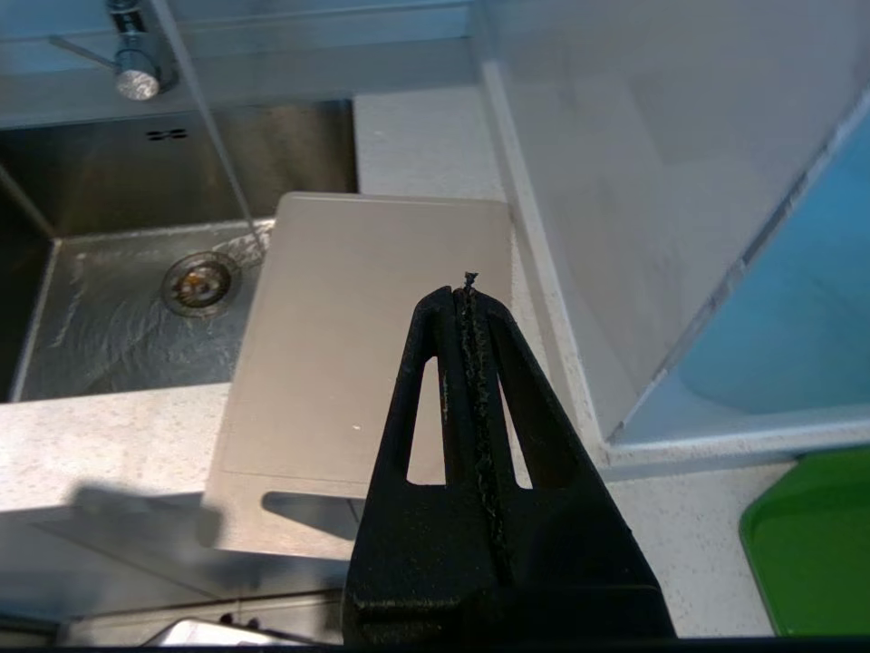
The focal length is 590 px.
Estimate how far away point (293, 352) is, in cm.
54.1
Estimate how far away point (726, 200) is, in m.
0.250
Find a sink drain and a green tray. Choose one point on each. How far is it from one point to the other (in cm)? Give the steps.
Sink drain: pixel (203, 277), depth ≈ 87.1 cm
Green tray: pixel (863, 527), depth ≈ 45.0 cm
Offset across the image ≈ 69.7 cm
Depth offset = 87.1 - 45.0 = 42.1 cm
Total distance = sqrt(offset across the image^2 + depth offset^2) = sqrt(69.7^2 + 42.1^2) = 81.4 cm
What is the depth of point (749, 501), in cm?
46.2
